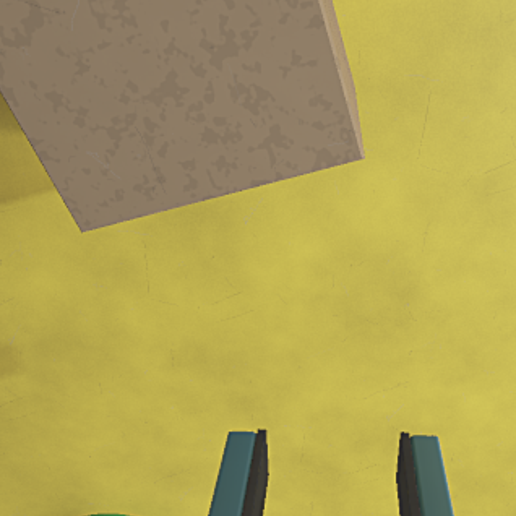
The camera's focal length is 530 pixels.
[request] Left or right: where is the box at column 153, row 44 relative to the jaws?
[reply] left
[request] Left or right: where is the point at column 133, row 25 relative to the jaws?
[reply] left
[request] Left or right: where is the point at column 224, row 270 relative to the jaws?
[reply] left
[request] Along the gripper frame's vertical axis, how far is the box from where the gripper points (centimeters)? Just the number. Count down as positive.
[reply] -10
